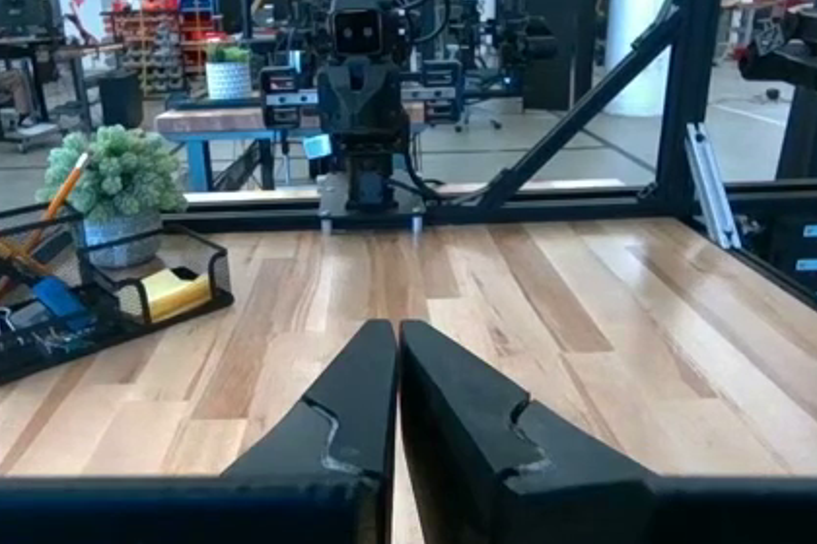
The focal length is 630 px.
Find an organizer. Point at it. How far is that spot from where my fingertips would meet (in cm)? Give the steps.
Where the fingertips would meet: pixel (407, 352), depth ≈ 11.0 cm
Organizer: pixel (22, 337), depth ≈ 48.7 cm
Forward = object depth - fingertip depth = 48.7 - 11.0 = 37.7 cm
Right of the fingertips ≈ -26.4 cm
Down from the fingertips ≈ 5.5 cm
Total distance = sqrt(forward^2 + right^2 + down^2) = sqrt(37.7^2 + (-26.4)^2 + 5.5^2) = 46.4 cm
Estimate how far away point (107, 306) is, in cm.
53.2
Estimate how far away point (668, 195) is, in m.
0.76
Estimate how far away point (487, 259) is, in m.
0.67
